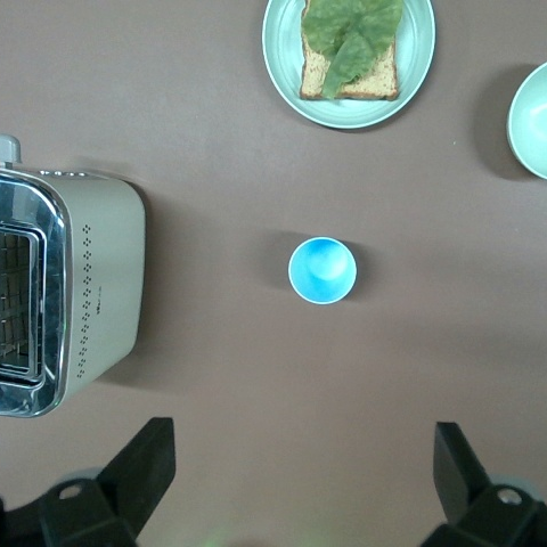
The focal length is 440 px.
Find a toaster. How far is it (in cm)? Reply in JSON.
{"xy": [54, 238], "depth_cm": 41.0}
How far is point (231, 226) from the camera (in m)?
0.58
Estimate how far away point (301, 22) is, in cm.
49.7
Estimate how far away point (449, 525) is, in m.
0.09
